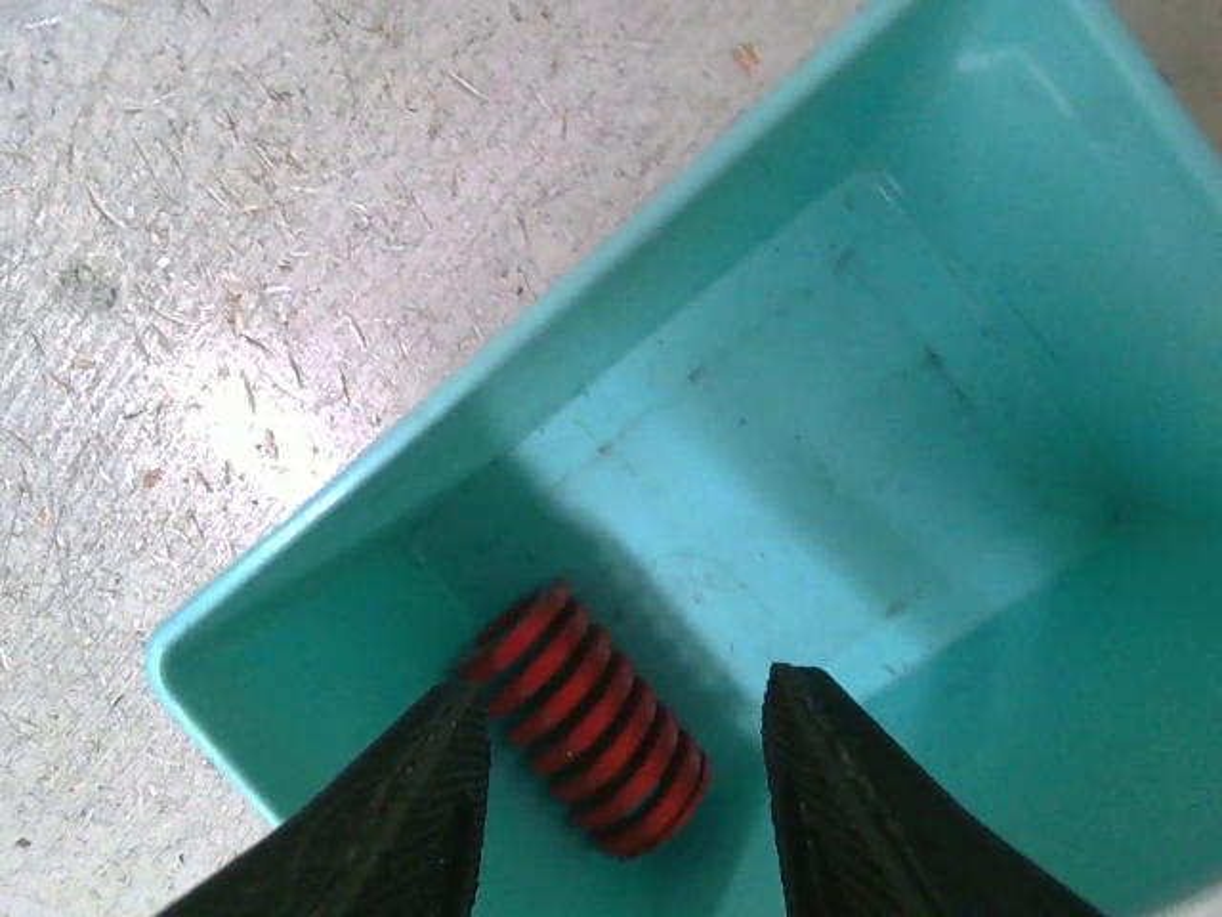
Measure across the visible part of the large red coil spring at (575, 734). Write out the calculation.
Real size ~ 2.8 cm
Edges: (533, 769), (642, 680)
Size in pixels = sqrt((642 - 533)**2 + (769 - 680)**2) = 141 px
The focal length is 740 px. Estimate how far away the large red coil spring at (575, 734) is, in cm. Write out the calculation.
Distance from the camera = focal length * real size / size in pixels = 740 * 2.8 / 141 = 14.7 cm
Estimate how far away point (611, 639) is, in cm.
15.2
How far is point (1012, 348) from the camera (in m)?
0.144
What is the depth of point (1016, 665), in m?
0.139
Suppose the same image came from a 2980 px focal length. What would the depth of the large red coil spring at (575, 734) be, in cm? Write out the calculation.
Distance from the camera = focal length * real size / size in pixels = 2980 * 2.8 / 141 = 59.2 cm
